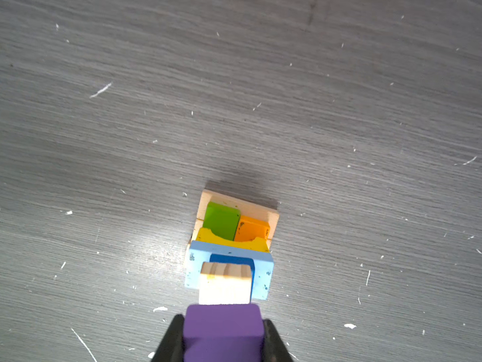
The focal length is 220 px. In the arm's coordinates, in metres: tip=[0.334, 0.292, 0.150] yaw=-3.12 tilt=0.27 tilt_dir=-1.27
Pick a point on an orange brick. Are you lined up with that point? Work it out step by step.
Orange brick: at (254, 228)
Spot straight below the gripper: (228, 330)
Gap right in the image ~ 0.014 m
Gap up in the image ~ 0.007 m
Image right, in the arm's axes = (cos(yaw), sin(yaw)) = (cos(-3.12), sin(-3.12)) = (-1.000, -0.022)
Image up, in the arm's axes = (-sin(yaw), cos(yaw)) = (0.022, -1.000)
Move = gap right * image right + gap up * image up = 0.014 * (-1.000, -0.022) + 0.007 * (0.022, -1.000) = (-0.014, -0.007) m
New position = tip + move = (0.334, 0.292) + (-0.014, -0.007) = (0.320, 0.285) m
Distance to move = sqrt((-0.014)**2 + (-0.007)**2) = 0.016 m
Lined up (within 0.02 m)? 0.016 < 0.02, so yes
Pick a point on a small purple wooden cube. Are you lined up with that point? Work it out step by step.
Small purple wooden cube: at (222, 335)
Spot straight below the gripper: (228, 330)
Gap right in the image ~ -0.001 m
Gap up in the image ~ 0.012 m (as if seen from straight overhead; perspective puts the point's pixel below the landing spot)
Image right, in the arm's axes = (cos(yaw), sin(yaw)) = (cos(-3.12), sin(-3.12)) = (-1.000, -0.022)
Image up, in the arm's axes = (-sin(yaw), cos(yaw)) = (0.022, -1.000)
Move = gap right * image right + gap up * image up = -0.001 * (-1.000, -0.022) + 0.012 * (0.022, -1.000) = (0.001, -0.012) m
New position = tip + move = (0.334, 0.292) + (0.001, -0.012) = (0.335, 0.280) m
Distance to move = sqrt(0.001**2 + (-0.012)**2) = 0.012 m
Lined up (within 0.02 m)? 0.012 < 0.02, so yes
